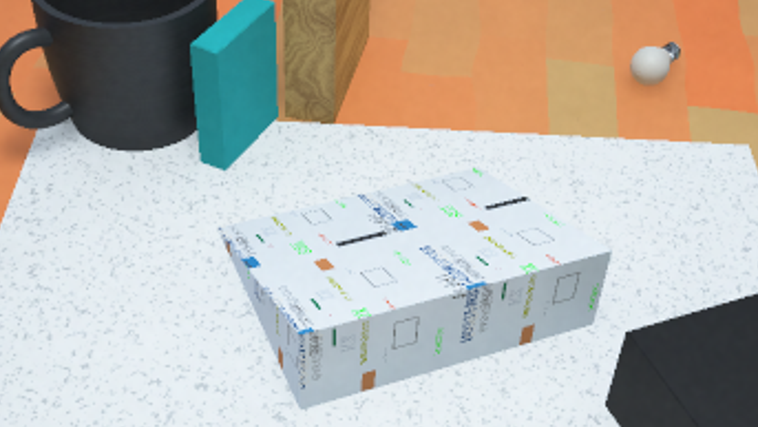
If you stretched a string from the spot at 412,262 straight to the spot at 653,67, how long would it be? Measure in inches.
10.1
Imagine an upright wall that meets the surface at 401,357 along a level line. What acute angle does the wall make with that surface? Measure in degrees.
0
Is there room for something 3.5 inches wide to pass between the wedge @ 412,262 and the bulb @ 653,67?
Yes.
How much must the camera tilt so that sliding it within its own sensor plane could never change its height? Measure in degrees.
49
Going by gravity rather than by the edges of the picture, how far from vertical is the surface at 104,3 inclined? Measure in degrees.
4
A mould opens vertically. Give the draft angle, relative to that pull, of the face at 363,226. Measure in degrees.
69
